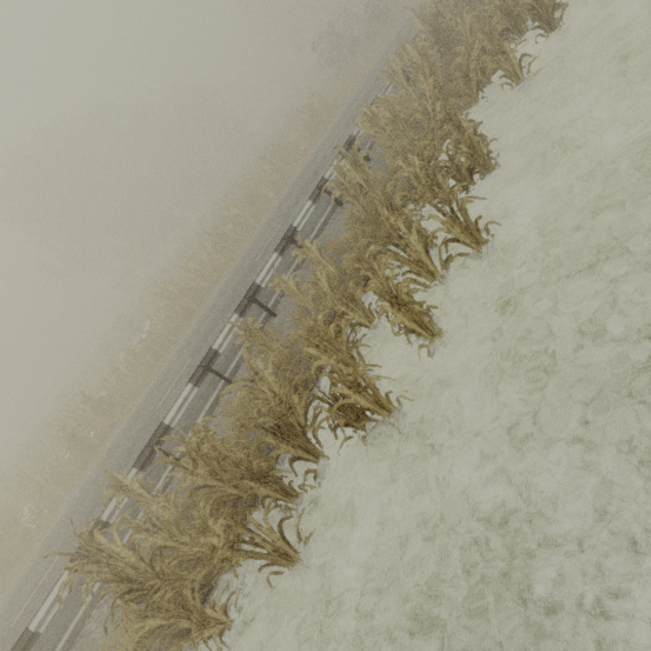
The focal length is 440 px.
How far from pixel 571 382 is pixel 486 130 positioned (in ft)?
25.5

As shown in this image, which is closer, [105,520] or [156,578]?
[156,578]

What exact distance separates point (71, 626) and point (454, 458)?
27.5 feet

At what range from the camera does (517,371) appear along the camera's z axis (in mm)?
5677

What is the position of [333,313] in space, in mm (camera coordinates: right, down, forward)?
(150, -277, 9062)

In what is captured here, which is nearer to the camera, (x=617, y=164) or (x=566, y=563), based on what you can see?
(x=566, y=563)

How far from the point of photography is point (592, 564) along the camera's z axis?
12.9 feet

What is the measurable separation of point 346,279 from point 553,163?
448cm

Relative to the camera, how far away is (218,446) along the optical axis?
724 centimetres

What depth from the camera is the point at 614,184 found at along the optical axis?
20.5ft

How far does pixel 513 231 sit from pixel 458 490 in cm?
441

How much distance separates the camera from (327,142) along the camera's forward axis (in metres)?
19.6

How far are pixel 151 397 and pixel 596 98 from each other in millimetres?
14716

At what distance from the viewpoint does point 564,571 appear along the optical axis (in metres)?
4.07

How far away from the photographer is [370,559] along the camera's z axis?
18.9 ft

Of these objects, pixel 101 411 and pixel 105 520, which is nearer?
pixel 105 520

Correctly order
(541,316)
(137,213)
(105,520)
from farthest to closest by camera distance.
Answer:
(137,213) > (105,520) > (541,316)

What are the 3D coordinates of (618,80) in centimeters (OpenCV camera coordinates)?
(531, -445, 761)

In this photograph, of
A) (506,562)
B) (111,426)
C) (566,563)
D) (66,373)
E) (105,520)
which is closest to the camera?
(566,563)
